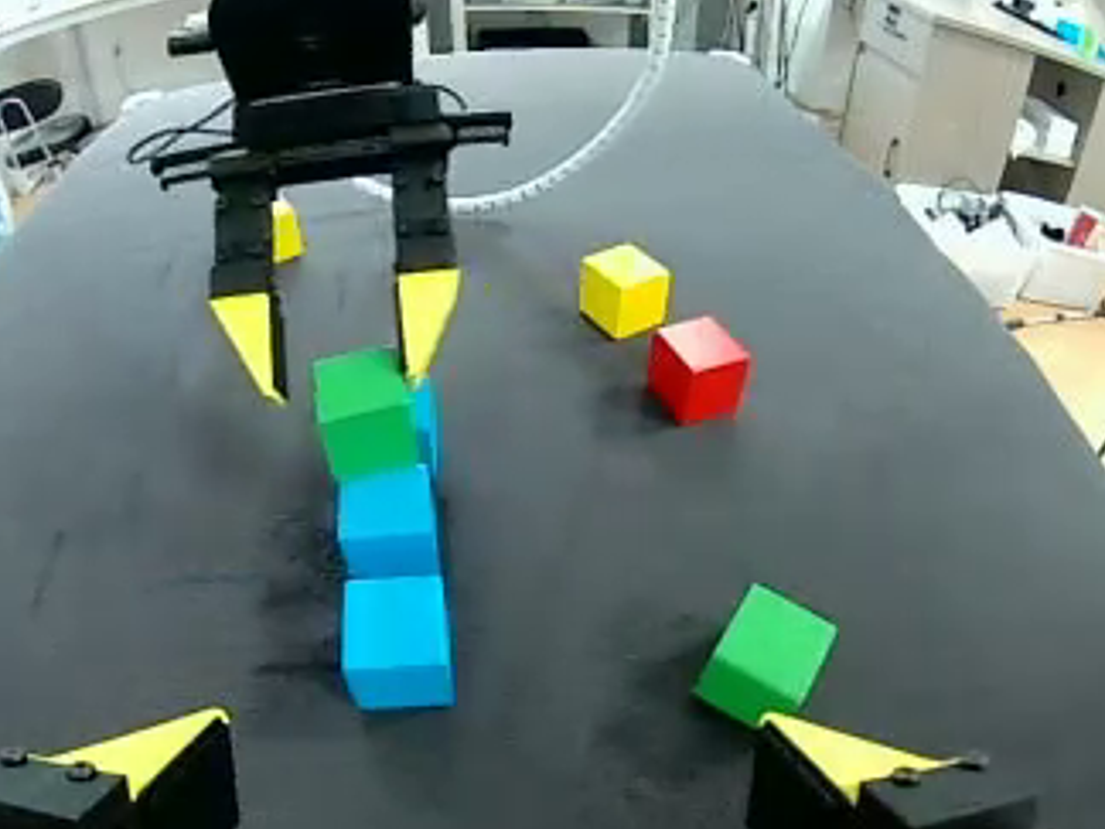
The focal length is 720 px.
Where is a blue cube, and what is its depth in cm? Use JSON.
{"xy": [393, 615], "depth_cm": 20.9}
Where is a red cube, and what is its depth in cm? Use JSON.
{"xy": [697, 363], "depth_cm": 27.9}
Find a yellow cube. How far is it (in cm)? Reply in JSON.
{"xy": [619, 284], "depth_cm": 31.5}
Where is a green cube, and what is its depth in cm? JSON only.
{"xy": [772, 653], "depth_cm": 19.5}
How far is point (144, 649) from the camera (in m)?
0.231
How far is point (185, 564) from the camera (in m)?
0.256
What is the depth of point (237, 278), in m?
0.234
